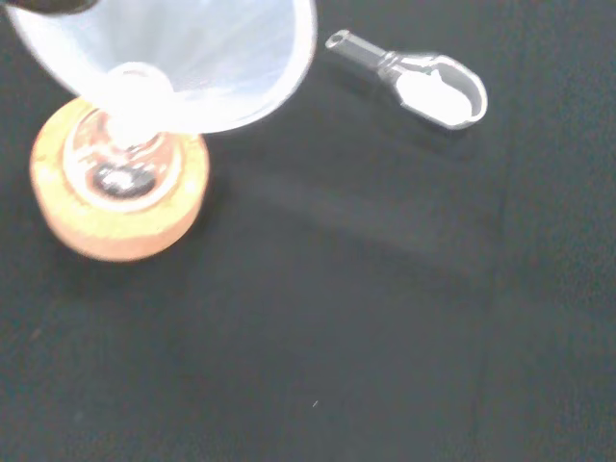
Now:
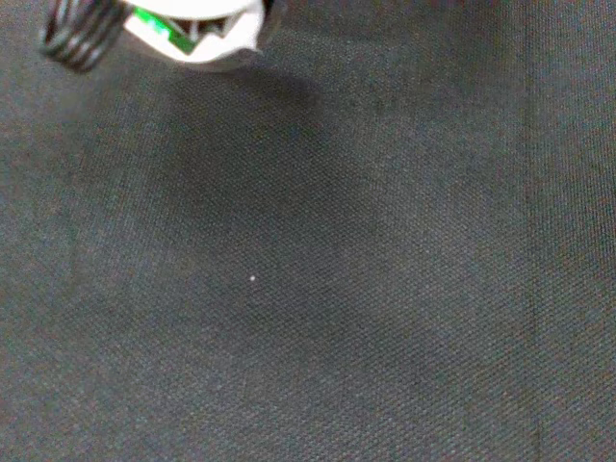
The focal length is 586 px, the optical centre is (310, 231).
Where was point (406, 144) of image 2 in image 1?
[464, 202]
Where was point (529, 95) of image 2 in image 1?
[506, 192]
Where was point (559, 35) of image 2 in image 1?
[520, 170]
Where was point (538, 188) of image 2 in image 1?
[504, 226]
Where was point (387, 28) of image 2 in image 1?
[461, 156]
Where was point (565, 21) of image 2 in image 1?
[523, 165]
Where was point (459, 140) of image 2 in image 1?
[481, 204]
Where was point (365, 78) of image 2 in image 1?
[452, 174]
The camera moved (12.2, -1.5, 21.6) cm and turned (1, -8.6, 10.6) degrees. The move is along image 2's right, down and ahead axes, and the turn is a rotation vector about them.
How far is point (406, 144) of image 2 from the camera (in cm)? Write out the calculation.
Match in image 1: (464, 202)
Lens distortion: small
Without the rotation = (464, 202) rotated by (-1, 8.6, -10.6) degrees = (554, 173)
Disparity in x = 554 - 406 = 148 px
Pixels from centre = 554 - 310 = 244 px
Depth = (focal length * move right - pixels from centre * move ahead) / disparity = (586 * 12.2 - 244 * 21.6) / 148 = (7149.2 - 5270.4) / 148 = 1878.8 / 148 = 12.7 cm
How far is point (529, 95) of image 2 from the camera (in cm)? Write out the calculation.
Match in image 1: (506, 192)
Lens distortion: small
Without the rotation = (506, 192) rotated by (-1, 8.6, -10.6) degrees = (598, 154)
Disparity in x = 598 - 529 = 69 px
Pixels from centre = 598 - 310 = 288 px
Depth = (focal length * move right - pixels from centre * move ahead) / disparity = (586 * 12.2 - 288 * 21.6) / 69 = (7149.2 - 6220.8) / 69 = 928.4 / 69 = 13.5 cm
